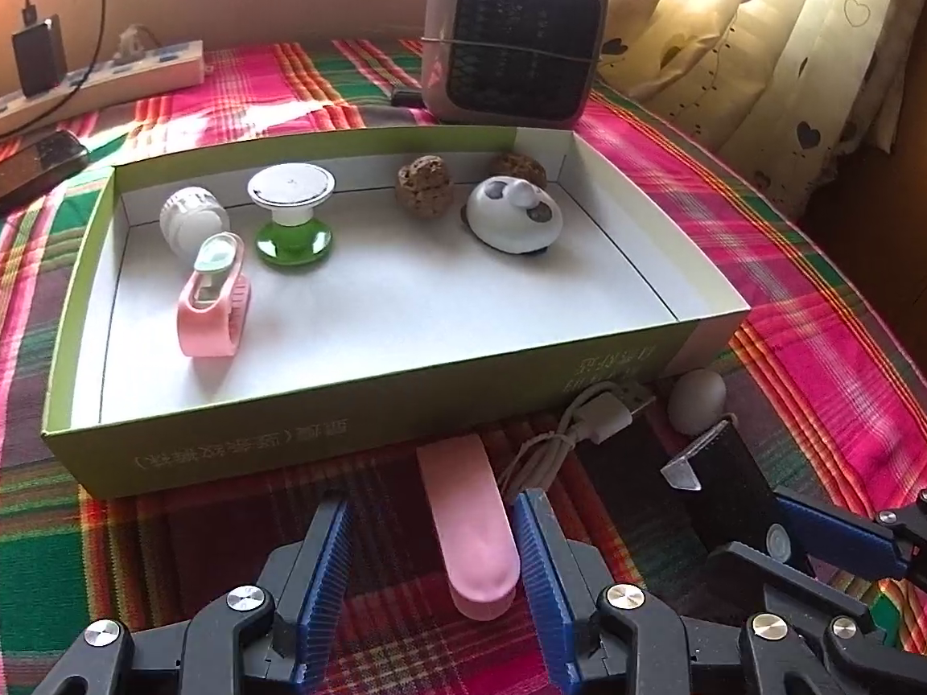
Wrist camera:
<question>Which direction, right or left, must x grow across the image so that the white round gadget gets a larger x than the pink clip?</question>
<answer>right</answer>
<question>If the image were wrongly displayed as its mirror image, which way would one look from the white round gadget to find the pink clip, right or left?</question>
<answer>right</answer>
